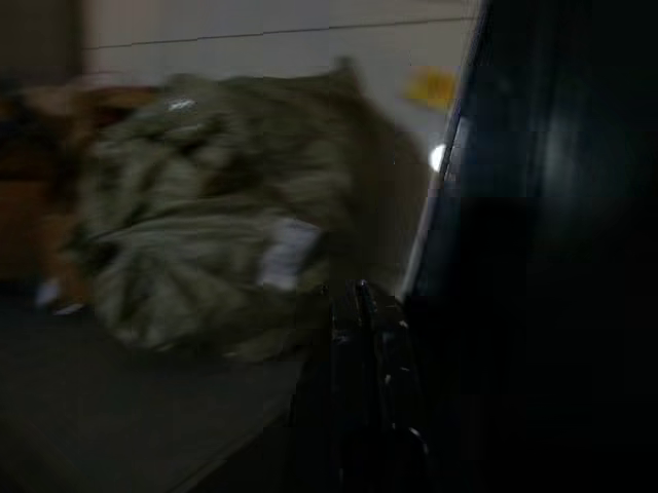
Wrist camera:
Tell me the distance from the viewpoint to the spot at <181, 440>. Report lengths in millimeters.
~609 mm
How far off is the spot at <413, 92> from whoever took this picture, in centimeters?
~88.6 cm
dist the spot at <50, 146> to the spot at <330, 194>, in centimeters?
~71.7 cm
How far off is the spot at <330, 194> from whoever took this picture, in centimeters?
~73.9 cm
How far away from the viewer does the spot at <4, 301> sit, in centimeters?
~96.5 cm
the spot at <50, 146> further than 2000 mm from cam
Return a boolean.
False
